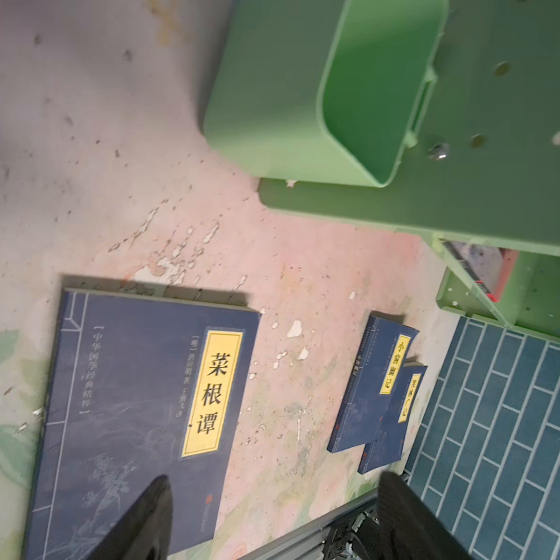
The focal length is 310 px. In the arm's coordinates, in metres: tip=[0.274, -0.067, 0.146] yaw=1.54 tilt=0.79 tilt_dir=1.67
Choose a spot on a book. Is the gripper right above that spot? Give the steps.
Book: at (150, 358)
Where the gripper would land: (110, 342)
Offset right in the picture ≈ 0.021 m
Offset up in the picture ≈ -0.018 m
Picture right, in the arm's axes = (cos(yaw), sin(yaw)) = (cos(1.54), sin(1.54)) = (0.031, 1.000)
Picture up, in the arm's axes = (-sin(yaw), cos(yaw)) = (-1.000, 0.031)
Move = offset right × picture right + offset up × picture up = 0.021 × (0.031, 1.000) + (-0.018) × (-1.000, 0.031) = (0.019, 0.020) m
Goal = tip + move = (0.274, -0.067) + (0.019, 0.020) = (0.293, -0.047) m
Distance to move = √(0.019² + 0.020²) = 0.028 m
Lined up (within 0.02 m)? 0.028 ≥ 0.02, so no
